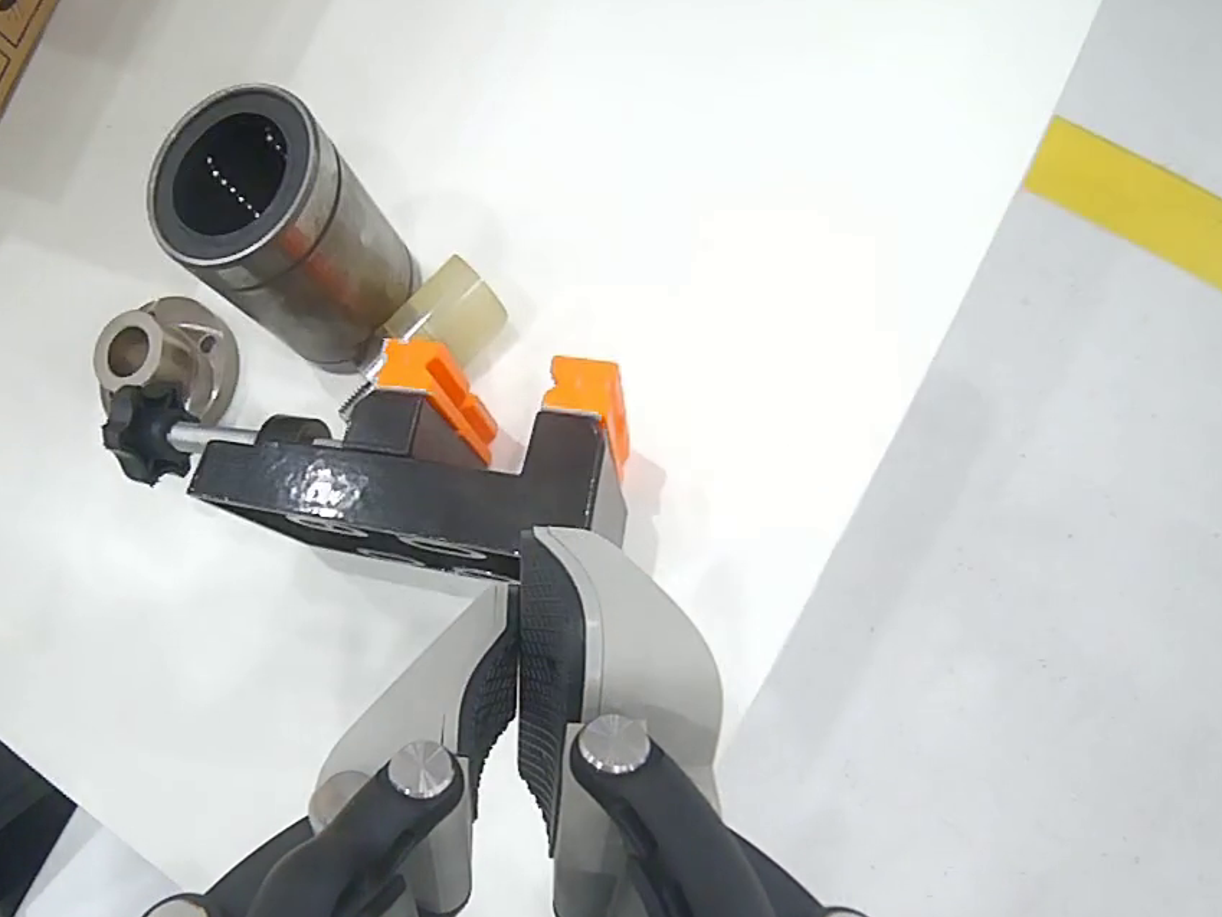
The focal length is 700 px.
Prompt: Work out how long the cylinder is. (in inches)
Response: 3.1in.

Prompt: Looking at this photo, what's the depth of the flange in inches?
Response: 9.0in.

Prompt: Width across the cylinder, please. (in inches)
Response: 1.9in.

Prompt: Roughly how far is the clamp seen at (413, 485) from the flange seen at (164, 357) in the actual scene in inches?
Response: 4.9in.

